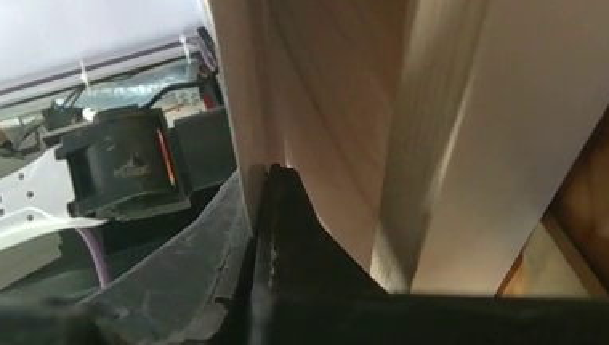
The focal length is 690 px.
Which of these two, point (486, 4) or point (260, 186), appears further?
point (260, 186)

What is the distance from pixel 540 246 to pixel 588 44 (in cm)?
5.0

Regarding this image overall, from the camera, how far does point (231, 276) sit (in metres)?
0.09

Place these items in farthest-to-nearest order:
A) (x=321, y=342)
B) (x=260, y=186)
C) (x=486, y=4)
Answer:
(x=260, y=186) > (x=486, y=4) > (x=321, y=342)

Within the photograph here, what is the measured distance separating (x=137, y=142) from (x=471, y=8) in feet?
1.64

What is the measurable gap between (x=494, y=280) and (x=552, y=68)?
7.0 cm

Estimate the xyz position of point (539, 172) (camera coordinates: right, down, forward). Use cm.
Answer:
(3.1, 0.0, 9.3)

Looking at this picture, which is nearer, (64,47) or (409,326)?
(409,326)

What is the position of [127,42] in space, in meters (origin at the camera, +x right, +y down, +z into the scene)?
(-0.237, -0.175, 0.904)

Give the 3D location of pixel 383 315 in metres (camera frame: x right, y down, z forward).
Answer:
(0.004, 0.007, 0.034)

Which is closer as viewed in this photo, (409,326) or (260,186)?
(409,326)

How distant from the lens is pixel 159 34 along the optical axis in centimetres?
91.1

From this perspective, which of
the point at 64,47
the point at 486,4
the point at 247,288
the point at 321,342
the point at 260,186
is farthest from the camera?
the point at 64,47

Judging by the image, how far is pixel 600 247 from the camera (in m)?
0.10

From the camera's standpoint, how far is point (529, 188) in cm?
9.6

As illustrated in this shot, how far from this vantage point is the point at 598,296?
9.7 centimetres

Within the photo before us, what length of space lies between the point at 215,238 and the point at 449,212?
33 mm

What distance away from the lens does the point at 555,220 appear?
4.27 inches

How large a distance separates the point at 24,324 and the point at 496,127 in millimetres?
58

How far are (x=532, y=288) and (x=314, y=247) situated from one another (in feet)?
0.15

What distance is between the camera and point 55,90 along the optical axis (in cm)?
91.5

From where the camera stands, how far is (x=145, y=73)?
93.7 cm

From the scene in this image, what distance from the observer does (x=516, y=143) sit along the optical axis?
0.08 m
